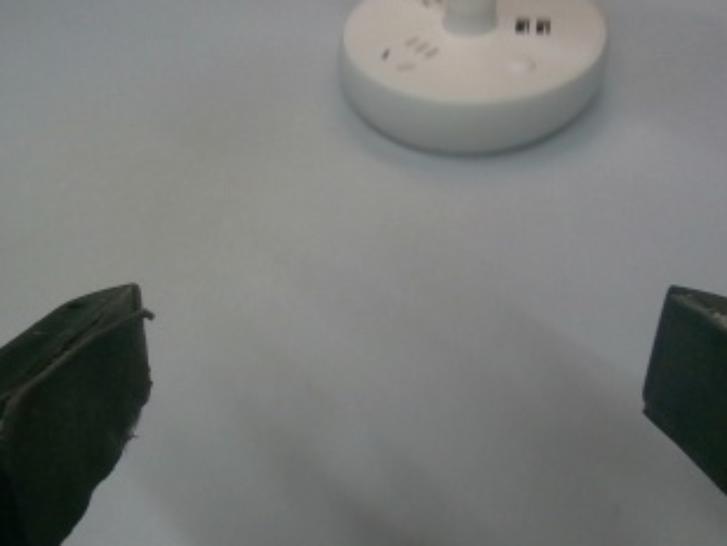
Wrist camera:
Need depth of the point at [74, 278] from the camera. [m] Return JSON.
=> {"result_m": 0.197}
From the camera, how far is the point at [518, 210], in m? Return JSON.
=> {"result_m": 0.202}
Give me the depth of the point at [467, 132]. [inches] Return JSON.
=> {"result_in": 8.1}
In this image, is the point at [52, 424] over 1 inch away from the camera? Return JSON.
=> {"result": true}
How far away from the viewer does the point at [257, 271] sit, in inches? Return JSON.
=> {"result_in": 7.6}
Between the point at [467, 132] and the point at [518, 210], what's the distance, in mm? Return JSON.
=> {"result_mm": 37}
